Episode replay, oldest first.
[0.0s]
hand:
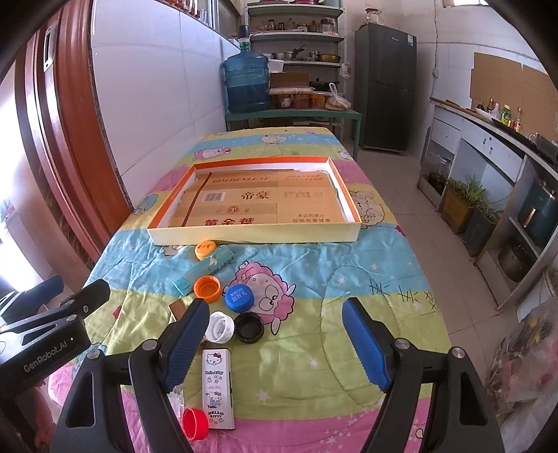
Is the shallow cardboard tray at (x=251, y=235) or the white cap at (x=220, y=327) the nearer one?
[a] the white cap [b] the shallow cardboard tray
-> [a] the white cap
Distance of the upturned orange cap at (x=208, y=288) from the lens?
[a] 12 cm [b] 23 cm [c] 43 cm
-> [b] 23 cm
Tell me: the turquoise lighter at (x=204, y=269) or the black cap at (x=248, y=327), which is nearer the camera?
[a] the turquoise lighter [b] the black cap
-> [b] the black cap
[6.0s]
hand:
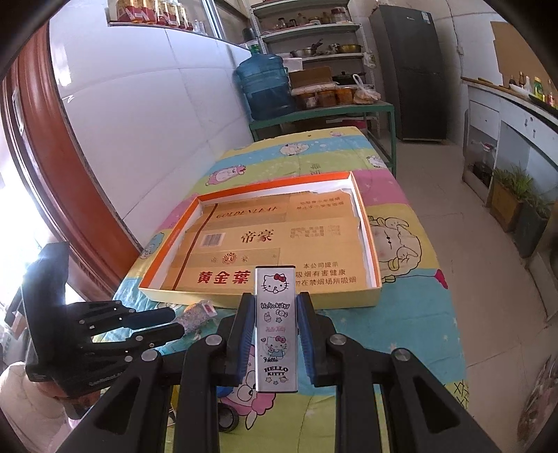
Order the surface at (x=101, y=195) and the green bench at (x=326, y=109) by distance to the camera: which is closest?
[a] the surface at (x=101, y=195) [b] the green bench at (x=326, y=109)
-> [a] the surface at (x=101, y=195)
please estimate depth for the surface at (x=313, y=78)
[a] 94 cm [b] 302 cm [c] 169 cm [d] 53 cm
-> [a] 94 cm
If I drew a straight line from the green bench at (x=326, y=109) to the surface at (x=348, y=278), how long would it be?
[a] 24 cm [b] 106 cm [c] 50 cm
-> [b] 106 cm
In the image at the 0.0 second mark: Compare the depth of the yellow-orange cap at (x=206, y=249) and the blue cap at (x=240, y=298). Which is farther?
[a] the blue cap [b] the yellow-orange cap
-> [b] the yellow-orange cap
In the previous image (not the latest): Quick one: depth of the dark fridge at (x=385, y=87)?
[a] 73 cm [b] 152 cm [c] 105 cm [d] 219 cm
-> [b] 152 cm
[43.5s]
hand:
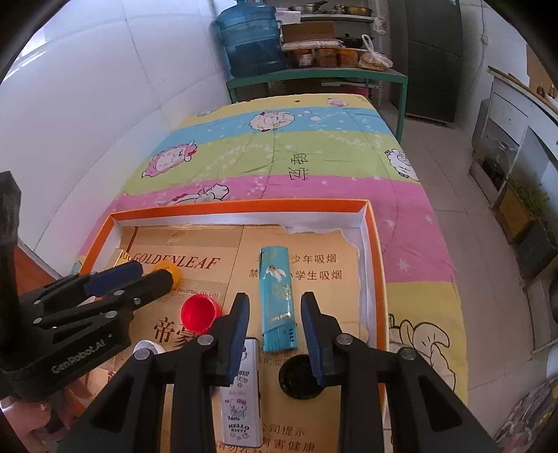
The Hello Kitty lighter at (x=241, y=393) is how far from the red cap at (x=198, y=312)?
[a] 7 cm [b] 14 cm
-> [a] 7 cm
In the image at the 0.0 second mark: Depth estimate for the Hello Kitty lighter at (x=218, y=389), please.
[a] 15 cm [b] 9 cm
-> [a] 15 cm
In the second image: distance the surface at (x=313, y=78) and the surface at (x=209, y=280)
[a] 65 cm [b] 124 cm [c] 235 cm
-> [b] 124 cm
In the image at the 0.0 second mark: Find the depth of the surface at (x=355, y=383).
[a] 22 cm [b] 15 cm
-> [b] 15 cm
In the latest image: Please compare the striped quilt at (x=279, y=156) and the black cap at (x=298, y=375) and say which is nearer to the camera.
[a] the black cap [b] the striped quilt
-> [a] the black cap
